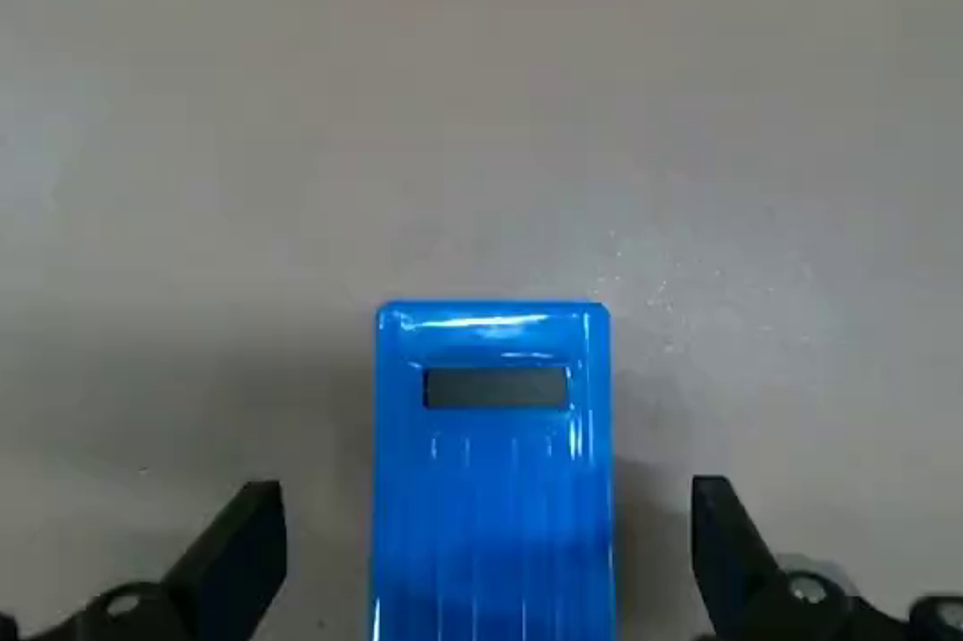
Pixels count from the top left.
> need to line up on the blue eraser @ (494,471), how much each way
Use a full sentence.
Aligning the claw with the blue eraser @ (494,471) in the gripper frame takes 0.1 cm to the right and 1.0 cm up.
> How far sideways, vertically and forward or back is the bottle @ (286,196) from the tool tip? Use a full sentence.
I'd need a view that shows the bottle, and this one doesn't.
